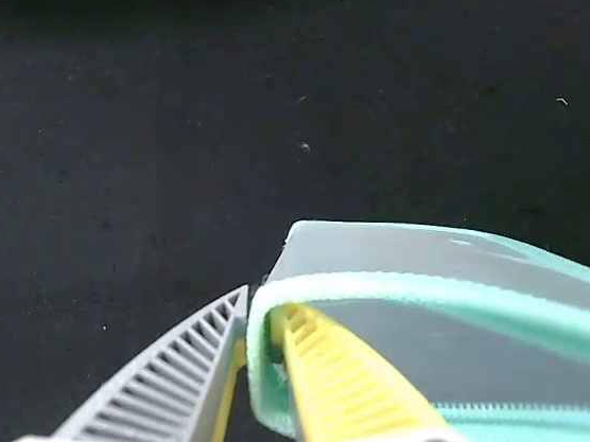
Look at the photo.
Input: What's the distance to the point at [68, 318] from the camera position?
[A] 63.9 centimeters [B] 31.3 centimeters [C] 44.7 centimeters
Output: B
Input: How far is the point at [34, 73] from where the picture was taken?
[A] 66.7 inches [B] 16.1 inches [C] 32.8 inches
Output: B
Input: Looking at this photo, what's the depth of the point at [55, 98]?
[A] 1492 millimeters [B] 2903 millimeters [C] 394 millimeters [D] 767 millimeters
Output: C
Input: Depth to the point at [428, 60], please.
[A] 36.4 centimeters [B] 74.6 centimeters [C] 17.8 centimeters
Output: A
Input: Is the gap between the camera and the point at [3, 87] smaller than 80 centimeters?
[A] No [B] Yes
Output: B
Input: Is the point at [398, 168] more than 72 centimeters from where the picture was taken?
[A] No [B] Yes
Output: A
